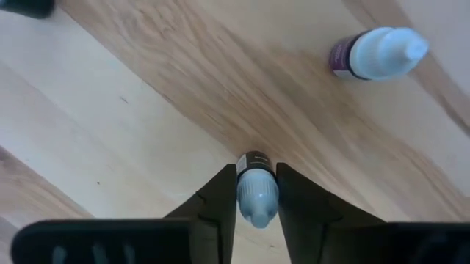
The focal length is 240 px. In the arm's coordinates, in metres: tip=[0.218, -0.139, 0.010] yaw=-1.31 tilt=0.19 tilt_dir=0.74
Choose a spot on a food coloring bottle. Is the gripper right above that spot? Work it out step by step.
Food coloring bottle: pixel (256, 192)
Where the gripper would land: (258, 175)
Offset right in the image ≈ -0.001 m
Offset up in the image ≈ 0.001 m
Image right, in the arm's axes = (cos(yaw), sin(yaw)) = (cos(-1.31), sin(-1.31)) = (0.258, -0.966)
Image up, in the arm's axes = (-sin(yaw), cos(yaw)) = (0.966, 0.258)
Move = offset right × image right + offset up × image up = -0.001 × (0.258, -0.966) + 0.001 × (0.966, 0.258) = (0.001, 0.001) m
New position = tip + move = (0.218, -0.139) + (0.001, 0.001) = (0.219, -0.138) m
Distance to move = √(0.001² + 0.001²) = 0.001 m
Lined up (within 0.02 m)? 0.001 < 0.02, so yes
